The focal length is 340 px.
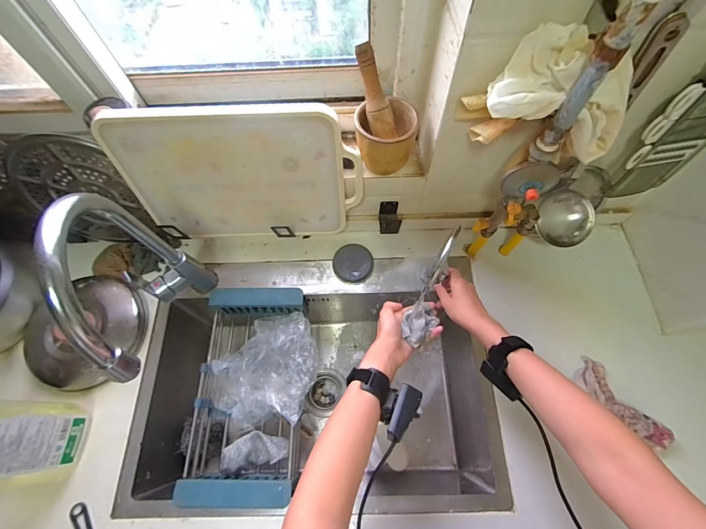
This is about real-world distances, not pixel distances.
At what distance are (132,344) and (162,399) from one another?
0.396ft

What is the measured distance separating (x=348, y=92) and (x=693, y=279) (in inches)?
27.95

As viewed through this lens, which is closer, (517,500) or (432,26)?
(432,26)

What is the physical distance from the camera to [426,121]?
1.899 ft

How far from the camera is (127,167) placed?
0.560 m

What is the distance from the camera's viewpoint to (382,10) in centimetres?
51.3

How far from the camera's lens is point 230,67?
598mm

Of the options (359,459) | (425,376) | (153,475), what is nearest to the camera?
(359,459)

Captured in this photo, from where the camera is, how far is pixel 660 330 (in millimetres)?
654

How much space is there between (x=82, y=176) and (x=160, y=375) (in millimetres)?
391

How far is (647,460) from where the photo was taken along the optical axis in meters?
0.327

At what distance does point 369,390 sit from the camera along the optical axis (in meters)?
0.441

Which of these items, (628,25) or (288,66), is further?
(288,66)

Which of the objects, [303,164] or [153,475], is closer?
[303,164]

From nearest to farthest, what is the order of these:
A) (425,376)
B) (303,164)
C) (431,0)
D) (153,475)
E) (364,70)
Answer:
1. (431,0)
2. (364,70)
3. (303,164)
4. (153,475)
5. (425,376)

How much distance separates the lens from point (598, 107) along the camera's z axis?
393 millimetres

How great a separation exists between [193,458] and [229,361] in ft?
0.581

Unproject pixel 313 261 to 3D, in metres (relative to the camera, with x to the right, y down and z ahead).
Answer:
(-0.085, -0.007, 0.731)

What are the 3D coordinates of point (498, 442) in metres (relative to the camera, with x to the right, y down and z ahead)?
(0.251, 0.307, 0.585)

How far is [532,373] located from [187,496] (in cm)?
57.6

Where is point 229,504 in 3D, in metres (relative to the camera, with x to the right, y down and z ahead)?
(-0.204, 0.397, 0.560)

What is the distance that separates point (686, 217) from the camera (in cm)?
60.3

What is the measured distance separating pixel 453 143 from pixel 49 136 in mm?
639
